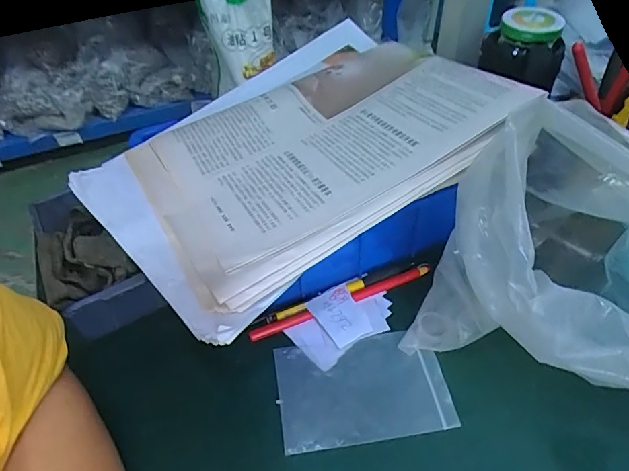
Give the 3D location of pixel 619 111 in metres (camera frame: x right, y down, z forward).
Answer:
(0.230, -0.093, 0.335)

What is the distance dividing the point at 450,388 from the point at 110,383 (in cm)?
25.6

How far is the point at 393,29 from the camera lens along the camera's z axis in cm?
145.2

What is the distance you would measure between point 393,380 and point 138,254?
8.30 inches

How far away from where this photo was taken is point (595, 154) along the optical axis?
0.259 m

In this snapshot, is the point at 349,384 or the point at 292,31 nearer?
the point at 349,384

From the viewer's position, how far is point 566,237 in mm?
371

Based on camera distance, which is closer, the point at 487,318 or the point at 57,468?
the point at 57,468

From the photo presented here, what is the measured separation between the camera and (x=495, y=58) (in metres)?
0.380

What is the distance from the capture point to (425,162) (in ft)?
0.994

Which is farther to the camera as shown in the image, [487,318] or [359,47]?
[359,47]

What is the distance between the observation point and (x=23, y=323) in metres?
0.251

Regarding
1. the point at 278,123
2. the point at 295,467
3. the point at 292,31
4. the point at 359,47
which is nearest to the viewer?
the point at 295,467

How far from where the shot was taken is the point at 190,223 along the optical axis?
0.334 m

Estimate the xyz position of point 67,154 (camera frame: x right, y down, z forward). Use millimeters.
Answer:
(-1311, -432, 2360)

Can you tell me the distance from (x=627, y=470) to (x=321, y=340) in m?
0.223

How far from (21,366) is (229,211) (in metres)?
0.153

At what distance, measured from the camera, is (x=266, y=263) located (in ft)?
0.896

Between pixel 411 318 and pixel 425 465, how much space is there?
0.353 feet

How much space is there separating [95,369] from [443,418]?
0.870 feet

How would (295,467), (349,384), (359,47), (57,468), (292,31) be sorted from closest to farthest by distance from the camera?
1. (57,468)
2. (295,467)
3. (349,384)
4. (359,47)
5. (292,31)

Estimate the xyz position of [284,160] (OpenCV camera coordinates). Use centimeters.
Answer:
(-2.4, -5.9, 34.9)

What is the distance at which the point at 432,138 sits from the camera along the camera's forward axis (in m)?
0.316
